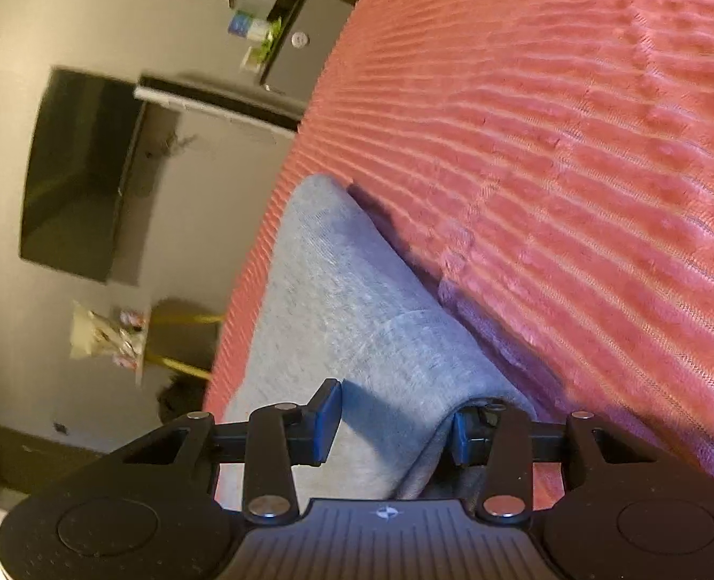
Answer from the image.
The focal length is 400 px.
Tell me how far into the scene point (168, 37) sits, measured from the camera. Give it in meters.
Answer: 1.414 meters
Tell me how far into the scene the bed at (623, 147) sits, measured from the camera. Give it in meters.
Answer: 0.122 meters
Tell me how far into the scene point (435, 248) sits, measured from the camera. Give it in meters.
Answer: 0.215 meters
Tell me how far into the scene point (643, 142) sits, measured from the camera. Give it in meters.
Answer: 0.114 meters
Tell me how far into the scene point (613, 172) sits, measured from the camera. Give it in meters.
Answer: 0.126 meters
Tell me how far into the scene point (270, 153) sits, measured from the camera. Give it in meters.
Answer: 1.937 meters
